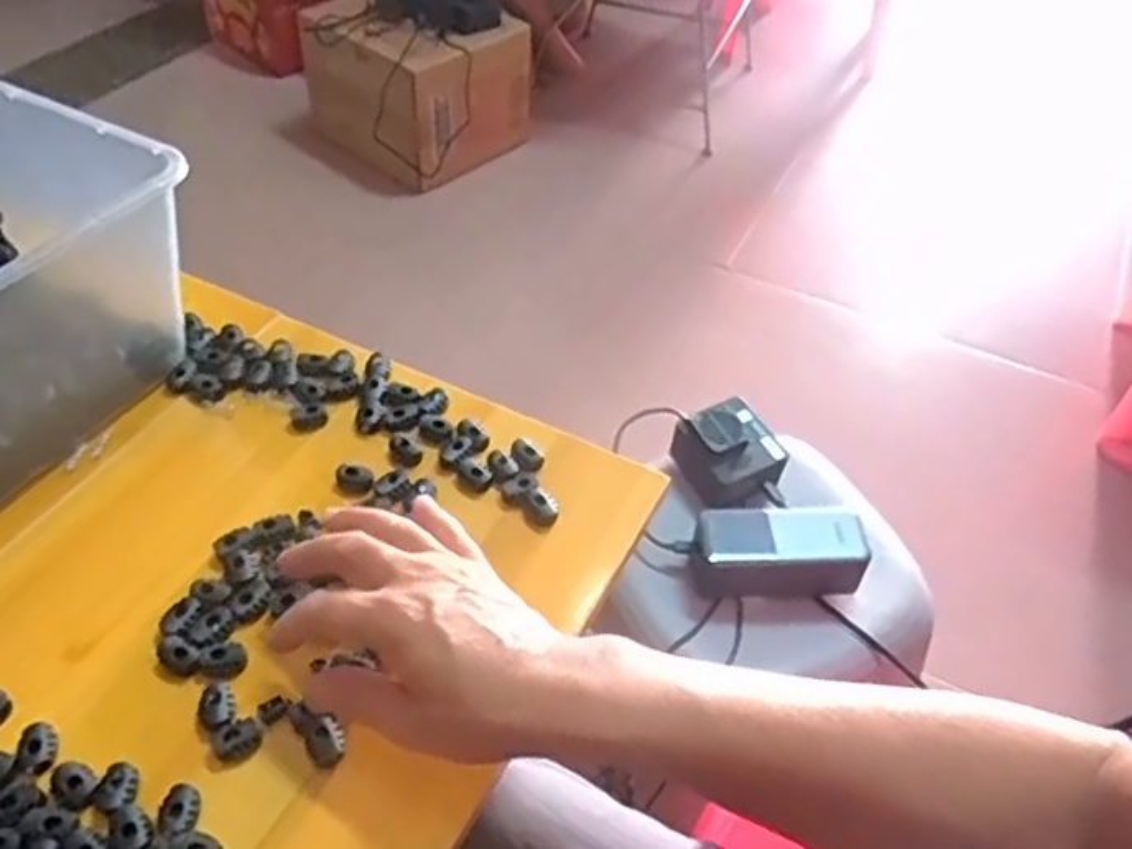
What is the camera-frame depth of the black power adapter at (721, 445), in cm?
81.6
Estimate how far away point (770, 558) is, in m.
0.723
